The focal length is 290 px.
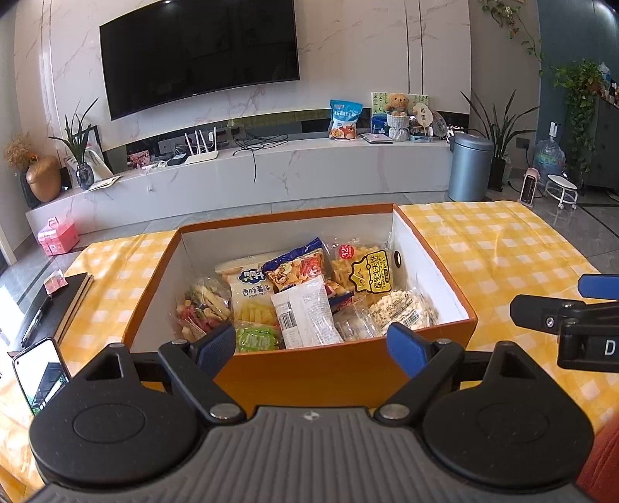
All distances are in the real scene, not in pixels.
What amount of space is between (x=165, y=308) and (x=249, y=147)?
1.532 m

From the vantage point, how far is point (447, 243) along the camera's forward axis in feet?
1.622

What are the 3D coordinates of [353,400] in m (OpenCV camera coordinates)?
(0.041, 0.132, 0.246)

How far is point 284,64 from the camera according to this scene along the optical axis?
52.78 inches

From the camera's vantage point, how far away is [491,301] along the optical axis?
363 millimetres

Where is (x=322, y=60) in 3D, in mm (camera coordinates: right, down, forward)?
(72, -1186, 1419)

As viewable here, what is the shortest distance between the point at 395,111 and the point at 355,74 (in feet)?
1.119

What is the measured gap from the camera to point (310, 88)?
1.526 m

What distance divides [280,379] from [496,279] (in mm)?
383

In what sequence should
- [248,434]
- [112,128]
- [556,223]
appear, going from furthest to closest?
[112,128], [556,223], [248,434]

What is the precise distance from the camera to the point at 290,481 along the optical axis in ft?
0.132

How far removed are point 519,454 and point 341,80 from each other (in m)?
1.858

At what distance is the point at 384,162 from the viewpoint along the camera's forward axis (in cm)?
157.4

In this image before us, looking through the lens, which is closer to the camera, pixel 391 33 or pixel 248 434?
pixel 248 434

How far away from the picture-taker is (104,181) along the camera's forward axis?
1.501 m

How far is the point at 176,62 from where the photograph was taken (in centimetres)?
123.7

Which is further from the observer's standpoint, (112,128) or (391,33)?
(112,128)

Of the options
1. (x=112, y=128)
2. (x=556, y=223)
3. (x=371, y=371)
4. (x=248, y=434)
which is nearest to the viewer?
(x=248, y=434)

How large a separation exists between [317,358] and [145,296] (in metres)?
0.179

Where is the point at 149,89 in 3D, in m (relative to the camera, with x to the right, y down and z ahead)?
(-0.956, -1.011, 1.303)

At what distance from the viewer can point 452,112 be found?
1.637m

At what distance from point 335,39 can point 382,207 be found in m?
1.576

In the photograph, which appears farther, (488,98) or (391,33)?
(488,98)
